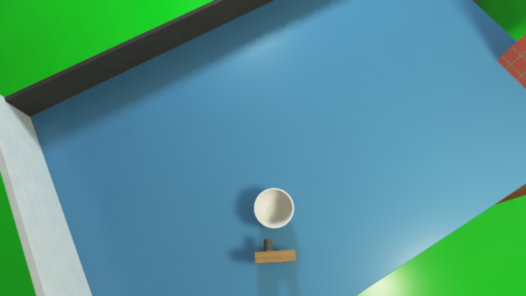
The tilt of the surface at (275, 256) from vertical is 90 deg.
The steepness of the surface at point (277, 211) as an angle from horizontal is 2 deg.
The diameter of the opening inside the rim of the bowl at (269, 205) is 124 millimetres.
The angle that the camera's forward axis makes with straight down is 21 deg.
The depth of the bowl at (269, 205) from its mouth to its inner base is 67 millimetres.
